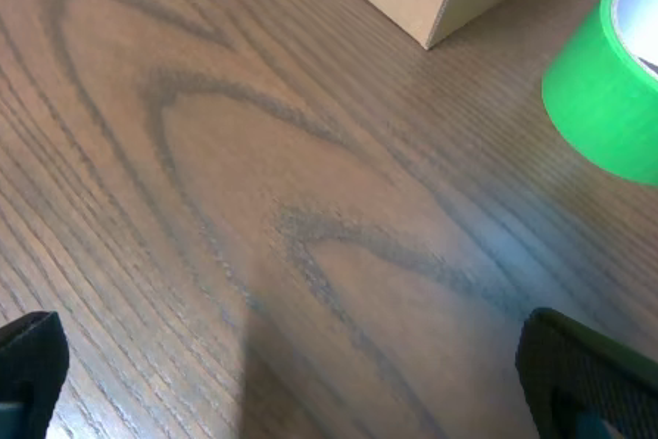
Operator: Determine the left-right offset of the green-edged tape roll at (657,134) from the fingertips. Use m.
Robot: Best guess: 0.149 metres right.
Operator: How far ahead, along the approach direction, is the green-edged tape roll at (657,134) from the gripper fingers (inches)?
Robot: Roughly 4.3 inches.
